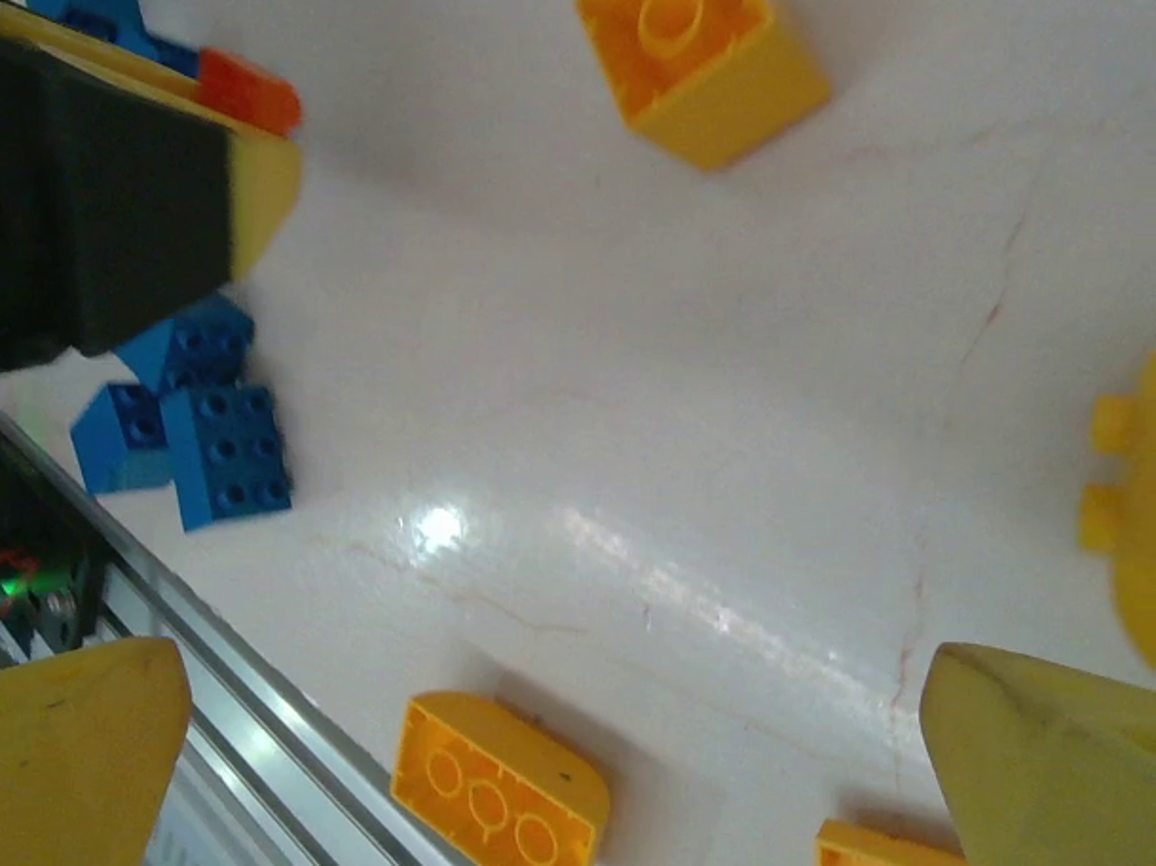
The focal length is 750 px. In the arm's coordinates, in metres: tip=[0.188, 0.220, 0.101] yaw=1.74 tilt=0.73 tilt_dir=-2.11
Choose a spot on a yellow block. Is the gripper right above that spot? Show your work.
Yellow block: at (710, 69)
Where the gripper would land: (780, 554)
Error right in the picture ≈ 0.001 m
Error up in the picture ≈ 0.093 m
Picture right, in the arm's axes = (cos(yaw), sin(yaw)) = (cos(1.74), sin(1.74)) = (-0.168, 0.986)
Picture up, in the arm's axes = (-sin(yaw), cos(yaw)) = (-0.986, -0.168)
Move = error right · picture right + error up · picture up = 0.001 · (-0.168, 0.986) + 0.093 · (-0.986, -0.168) = (-0.092, -0.015) m
New position = tip + move = (0.188, 0.220) + (-0.092, -0.015) = (0.096, 0.205) m
Length of the move = √((-0.092)² + (-0.015)²) = 0.093 m
Lined up (within 0.02 m)? 0.093 ≥ 0.02, so no
